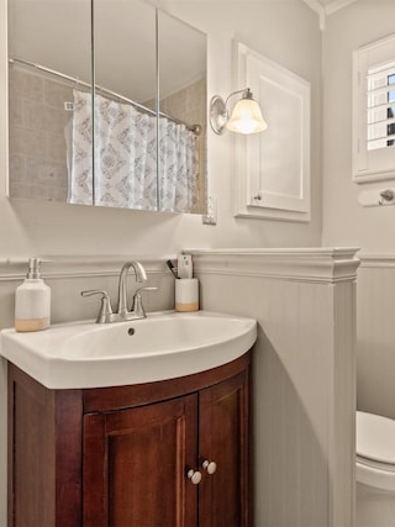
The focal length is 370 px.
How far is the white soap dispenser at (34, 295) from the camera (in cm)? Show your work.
Edge pixels: (32, 258), (32, 331)
True span ≈ 20.3 cm
Span in the image = 331 - 258 = 73 px
Depth = focal length · true span / span in the image = 370 · 20.3 / 73 = 102.9 cm
